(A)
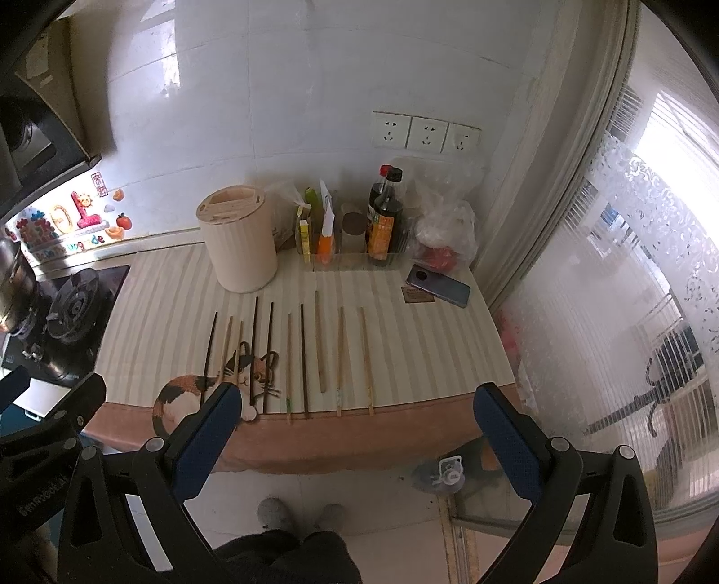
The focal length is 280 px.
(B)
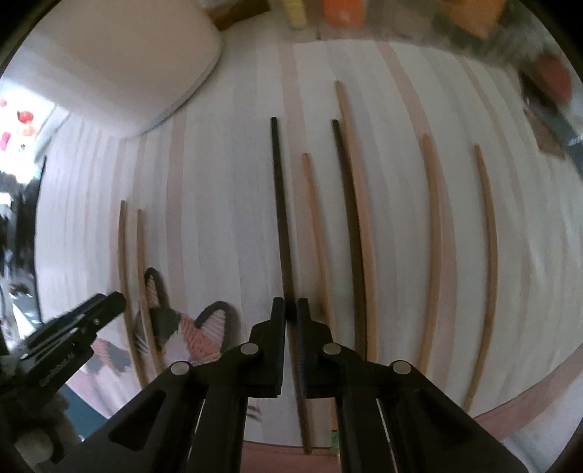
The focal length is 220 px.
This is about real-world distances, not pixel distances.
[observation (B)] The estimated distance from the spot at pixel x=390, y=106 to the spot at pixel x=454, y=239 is 0.105 m.
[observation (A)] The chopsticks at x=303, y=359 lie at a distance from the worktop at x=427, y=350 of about 0.234 m.
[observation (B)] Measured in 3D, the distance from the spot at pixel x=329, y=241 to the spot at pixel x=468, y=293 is 0.105 m.
